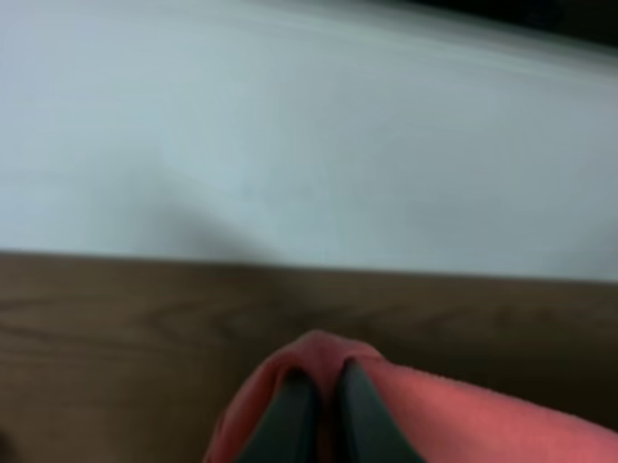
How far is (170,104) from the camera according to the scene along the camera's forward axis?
439mm

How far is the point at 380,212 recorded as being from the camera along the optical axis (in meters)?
0.576

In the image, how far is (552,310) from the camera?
0.691 m

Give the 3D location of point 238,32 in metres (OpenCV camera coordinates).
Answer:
(-0.065, -0.186, 0.393)

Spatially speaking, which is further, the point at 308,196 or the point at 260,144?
the point at 308,196

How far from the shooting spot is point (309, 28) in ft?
1.296

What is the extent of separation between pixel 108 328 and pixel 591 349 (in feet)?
2.354

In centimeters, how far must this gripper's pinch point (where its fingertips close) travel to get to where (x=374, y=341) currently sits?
50.9

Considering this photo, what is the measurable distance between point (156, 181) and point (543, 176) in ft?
1.651

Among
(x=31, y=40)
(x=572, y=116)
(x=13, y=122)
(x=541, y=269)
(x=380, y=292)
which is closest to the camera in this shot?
(x=31, y=40)

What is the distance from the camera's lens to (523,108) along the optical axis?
1.557 ft

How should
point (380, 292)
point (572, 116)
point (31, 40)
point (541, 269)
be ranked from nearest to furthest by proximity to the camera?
point (31, 40), point (572, 116), point (380, 292), point (541, 269)

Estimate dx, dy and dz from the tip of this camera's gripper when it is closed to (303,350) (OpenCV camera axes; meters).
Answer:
(-0.004, -0.006, 0.002)

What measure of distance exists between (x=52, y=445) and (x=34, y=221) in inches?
10.58

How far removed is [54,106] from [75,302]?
0.244 metres

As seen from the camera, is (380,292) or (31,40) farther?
(380,292)

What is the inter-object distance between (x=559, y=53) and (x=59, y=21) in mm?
500

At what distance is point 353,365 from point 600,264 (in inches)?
31.87

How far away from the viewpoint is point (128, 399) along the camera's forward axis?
0.471m

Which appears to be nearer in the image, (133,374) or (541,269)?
(133,374)

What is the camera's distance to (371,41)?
0.408 m

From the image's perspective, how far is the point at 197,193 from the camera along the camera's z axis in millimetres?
526

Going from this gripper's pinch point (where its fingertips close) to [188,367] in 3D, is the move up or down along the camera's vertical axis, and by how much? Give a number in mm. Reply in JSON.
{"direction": "down", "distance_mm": 130}

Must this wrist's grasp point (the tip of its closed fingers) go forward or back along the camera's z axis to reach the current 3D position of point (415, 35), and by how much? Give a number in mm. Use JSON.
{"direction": "forward", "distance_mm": 315}

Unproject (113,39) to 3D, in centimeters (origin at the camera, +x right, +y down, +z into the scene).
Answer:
(-17.9, -17.7, 38.9)

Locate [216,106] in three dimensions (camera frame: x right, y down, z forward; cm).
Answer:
(-9.6, -13.2, 44.4)

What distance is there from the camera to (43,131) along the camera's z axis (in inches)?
17.68
